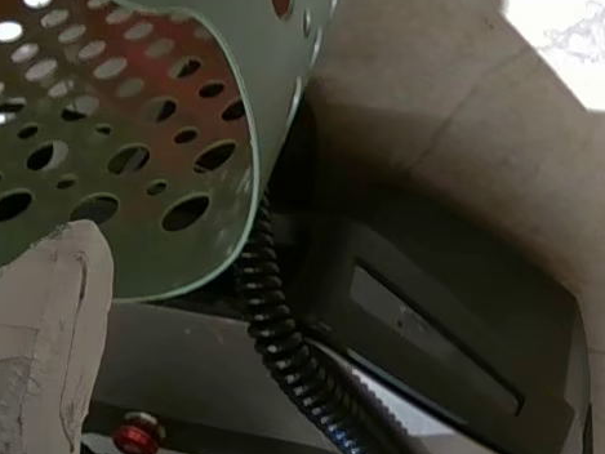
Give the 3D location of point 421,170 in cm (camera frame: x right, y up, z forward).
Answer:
(8.7, 4.0, 60.6)

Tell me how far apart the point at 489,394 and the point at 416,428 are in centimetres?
5.2

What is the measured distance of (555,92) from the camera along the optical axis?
523 mm

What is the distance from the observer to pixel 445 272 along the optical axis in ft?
1.656

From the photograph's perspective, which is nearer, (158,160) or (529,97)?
(158,160)

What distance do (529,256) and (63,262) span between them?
56.3 centimetres

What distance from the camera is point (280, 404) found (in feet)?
1.363

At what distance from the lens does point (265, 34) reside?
0.223 meters

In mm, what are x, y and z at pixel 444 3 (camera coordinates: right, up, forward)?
(87, 136, 509)

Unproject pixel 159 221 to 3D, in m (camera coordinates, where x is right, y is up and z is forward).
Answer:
(-0.052, 0.002, 0.306)

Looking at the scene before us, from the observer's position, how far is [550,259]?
2.033 ft

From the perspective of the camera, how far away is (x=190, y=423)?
1.517 feet

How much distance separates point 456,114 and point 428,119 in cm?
1.9

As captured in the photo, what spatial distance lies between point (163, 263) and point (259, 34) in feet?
0.325

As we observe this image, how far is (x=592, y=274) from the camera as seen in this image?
61.6 cm

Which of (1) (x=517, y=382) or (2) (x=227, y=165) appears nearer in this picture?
(2) (x=227, y=165)

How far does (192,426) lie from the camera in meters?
0.461

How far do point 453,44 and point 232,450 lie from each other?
28.5cm

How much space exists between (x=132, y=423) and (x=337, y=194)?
0.787 feet

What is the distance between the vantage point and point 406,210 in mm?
577
